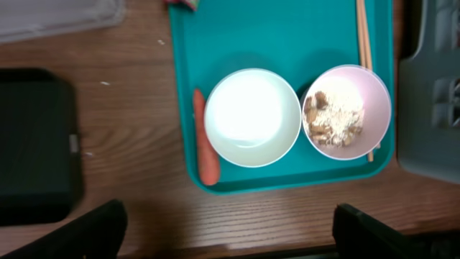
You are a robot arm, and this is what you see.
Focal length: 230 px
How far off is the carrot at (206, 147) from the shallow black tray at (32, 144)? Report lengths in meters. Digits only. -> 0.23
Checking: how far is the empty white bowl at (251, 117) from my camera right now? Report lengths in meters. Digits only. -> 0.33
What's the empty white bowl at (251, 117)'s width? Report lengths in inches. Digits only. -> 5
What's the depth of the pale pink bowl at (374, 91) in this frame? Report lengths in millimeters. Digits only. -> 307
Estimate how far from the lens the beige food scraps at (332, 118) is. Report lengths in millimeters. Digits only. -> 313
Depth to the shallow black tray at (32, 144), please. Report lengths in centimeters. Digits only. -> 31
